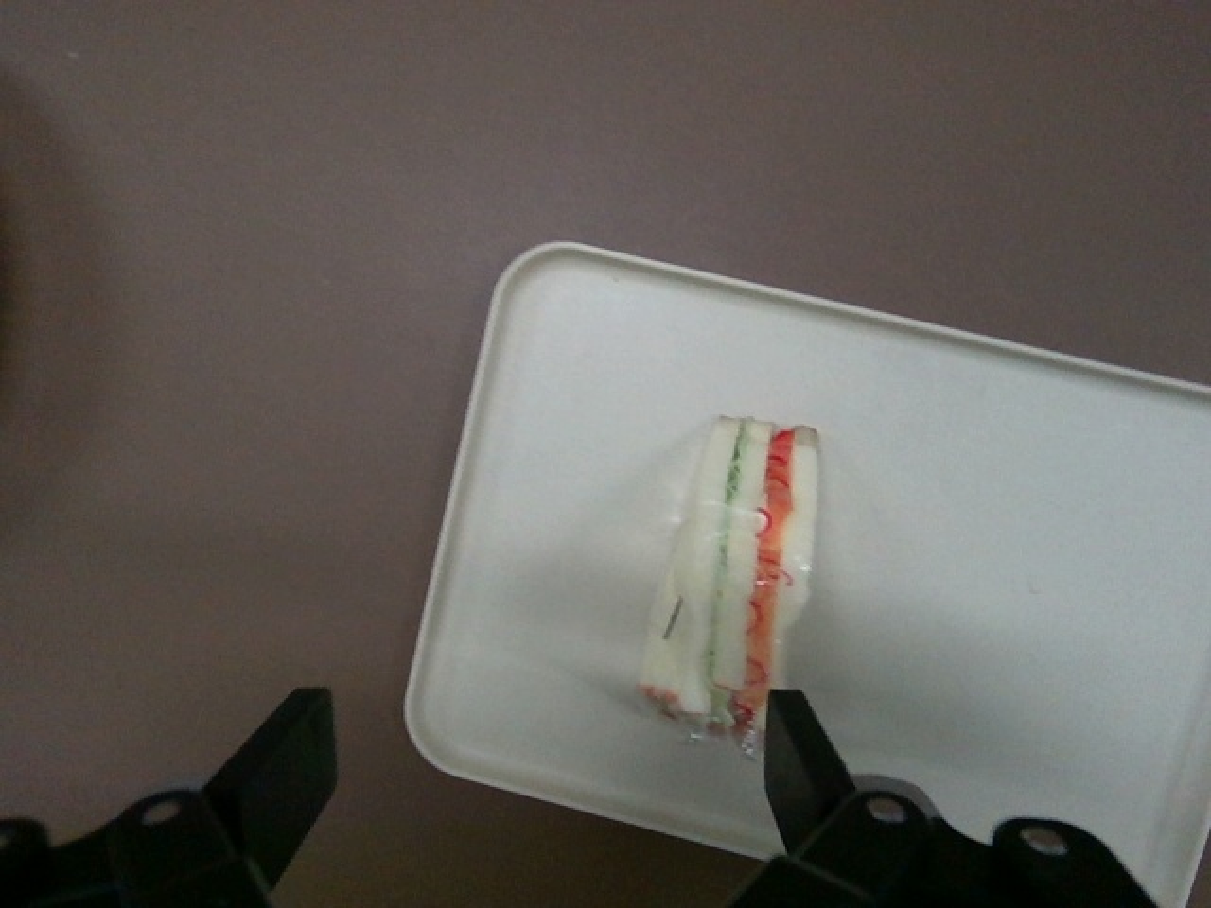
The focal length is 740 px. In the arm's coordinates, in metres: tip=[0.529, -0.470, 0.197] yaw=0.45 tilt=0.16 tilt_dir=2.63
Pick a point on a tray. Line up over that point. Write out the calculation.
Tray: at (998, 644)
Going straight down, the gripper lands at: (619, 555)
Error right in the picture ≈ 0.178 m
Error up in the picture ≈ -0.043 m
Picture right, in the arm's axes = (cos(yaw), sin(yaw)) = (cos(0.45), sin(0.45)) = (0.900, 0.435)
Picture up, in the arm's axes = (-sin(yaw), cos(yaw)) = (-0.435, 0.900)
Move = error right × picture right + error up × picture up = 0.178 × (0.900, 0.435) + (-0.043) × (-0.435, 0.900) = (0.179, 0.039) m
Target = tip + move = (0.529, -0.470) + (0.179, 0.039) = (0.708, -0.431) m
Length of the move = √(0.179² + 0.039²) = 0.183 m
Lined up before moving (within 0.02 m)? 0.183 ≥ 0.02, so no
